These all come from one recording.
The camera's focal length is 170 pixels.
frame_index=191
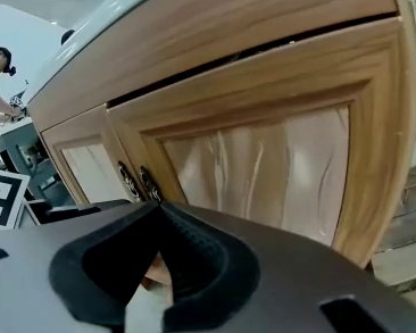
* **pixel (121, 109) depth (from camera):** 6.1 in
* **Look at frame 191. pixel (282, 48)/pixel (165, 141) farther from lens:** Pixel (165, 141)
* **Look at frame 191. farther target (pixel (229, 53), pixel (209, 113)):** Pixel (209, 113)
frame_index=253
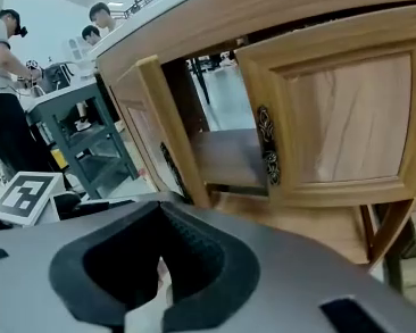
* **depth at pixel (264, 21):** 6.0 in
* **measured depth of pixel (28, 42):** 56.0 in
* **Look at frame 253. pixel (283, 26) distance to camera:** 6.1 in
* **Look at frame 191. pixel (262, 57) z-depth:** 3.9 in
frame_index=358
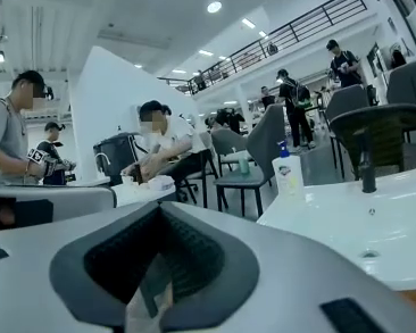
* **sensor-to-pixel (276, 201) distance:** 23.9 in
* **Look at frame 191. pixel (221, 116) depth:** 5.3 in
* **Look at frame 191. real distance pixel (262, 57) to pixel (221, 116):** 2.1 in
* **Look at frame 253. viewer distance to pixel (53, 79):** 59.1 in
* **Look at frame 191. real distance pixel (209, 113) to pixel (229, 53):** 1.9 in
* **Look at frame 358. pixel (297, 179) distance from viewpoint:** 22.3 in
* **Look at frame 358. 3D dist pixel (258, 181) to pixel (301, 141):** 121.3 in
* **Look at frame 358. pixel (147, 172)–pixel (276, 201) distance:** 38.9 in
